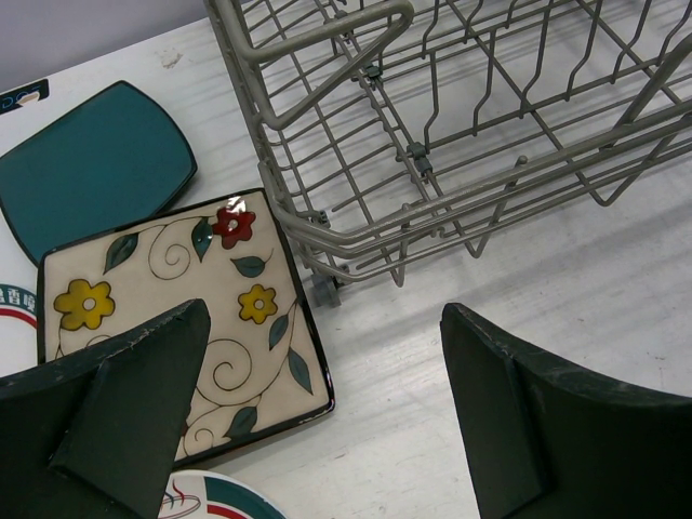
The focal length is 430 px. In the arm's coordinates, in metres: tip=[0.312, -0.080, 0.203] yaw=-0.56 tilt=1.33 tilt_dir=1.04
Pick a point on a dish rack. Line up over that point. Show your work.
Dish rack: at (418, 130)
Going straight down, the gripper lands at: (359, 394)
Offset right in the image ≈ 0.062 m
Offset up in the image ≈ 0.242 m
Image right, in the arm's axes = (cos(yaw), sin(yaw)) = (cos(-0.56), sin(-0.56)) = (0.847, -0.531)
Image up, in the arm's axes = (-sin(yaw), cos(yaw)) = (0.531, 0.847)
Move = offset right × image right + offset up × image up = 0.062 × (0.847, -0.531) + 0.242 × (0.531, 0.847) = (0.181, 0.172) m
New position = tip + move = (0.312, -0.080) + (0.181, 0.172) = (0.493, 0.092) m
Length of the move = √(0.181² + 0.172²) = 0.250 m
Lined up to begin with (within 0.02 m)? 0.250 ≥ 0.02, so no
